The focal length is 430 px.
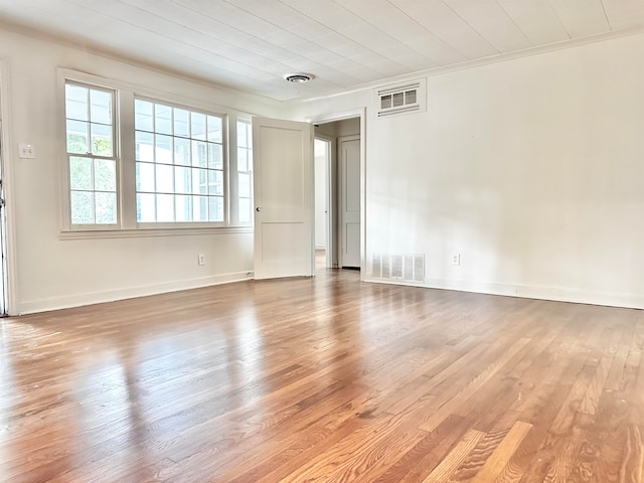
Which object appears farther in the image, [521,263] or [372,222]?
[372,222]

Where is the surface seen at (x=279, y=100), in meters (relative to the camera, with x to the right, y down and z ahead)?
(-0.60, -1.98, 6.10)

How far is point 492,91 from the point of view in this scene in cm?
448

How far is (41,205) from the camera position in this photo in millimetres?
3871

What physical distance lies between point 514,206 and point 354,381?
3.06 meters

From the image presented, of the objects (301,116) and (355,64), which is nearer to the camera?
(355,64)

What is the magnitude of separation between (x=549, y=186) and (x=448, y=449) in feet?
11.3

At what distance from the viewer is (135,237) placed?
4.54 meters

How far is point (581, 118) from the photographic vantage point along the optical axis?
401 centimetres

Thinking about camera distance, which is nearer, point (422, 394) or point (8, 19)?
point (422, 394)

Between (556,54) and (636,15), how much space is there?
71 centimetres

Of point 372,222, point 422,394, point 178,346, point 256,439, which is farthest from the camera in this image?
point 372,222

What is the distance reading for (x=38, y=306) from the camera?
3840mm

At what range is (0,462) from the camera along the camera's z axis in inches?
56.4

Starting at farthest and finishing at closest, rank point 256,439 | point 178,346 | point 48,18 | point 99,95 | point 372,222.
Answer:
1. point 372,222
2. point 99,95
3. point 48,18
4. point 178,346
5. point 256,439

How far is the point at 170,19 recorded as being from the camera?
11.5 ft

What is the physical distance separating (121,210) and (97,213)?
9.0 inches

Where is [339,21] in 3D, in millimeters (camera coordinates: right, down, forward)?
(144, -1796, 3553)

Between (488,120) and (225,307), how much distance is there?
3247mm

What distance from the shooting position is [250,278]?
575 centimetres

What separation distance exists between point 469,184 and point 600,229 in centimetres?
129

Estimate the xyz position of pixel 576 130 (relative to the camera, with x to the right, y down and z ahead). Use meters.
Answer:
(2.36, -1.03, 4.04)

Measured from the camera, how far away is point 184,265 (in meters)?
5.02
